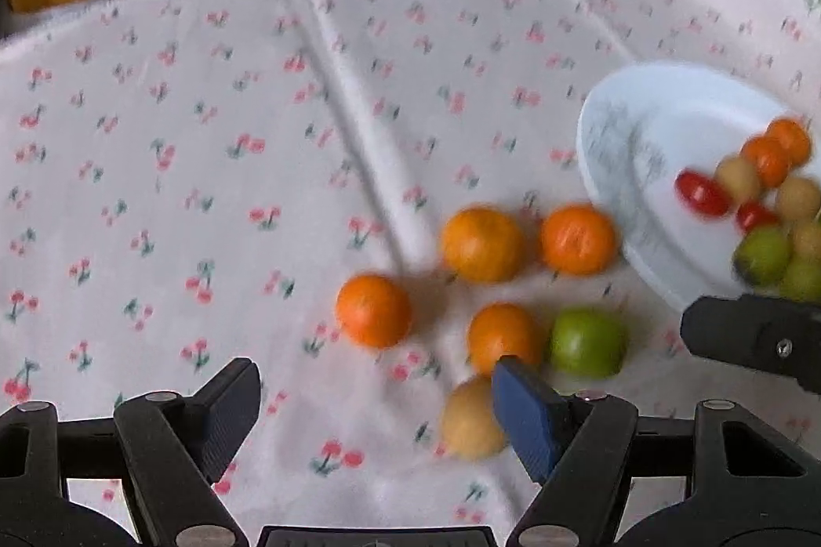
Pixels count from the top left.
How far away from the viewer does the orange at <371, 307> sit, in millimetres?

Somewhere near 209 mm.

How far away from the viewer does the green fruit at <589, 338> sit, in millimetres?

Somewhere near 206 mm.

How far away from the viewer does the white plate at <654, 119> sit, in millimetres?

Somewhere near 310 mm.

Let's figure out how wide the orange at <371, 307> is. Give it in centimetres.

2.8 cm wide.

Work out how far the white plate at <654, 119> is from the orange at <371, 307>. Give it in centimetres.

Roughly 21.3 cm.

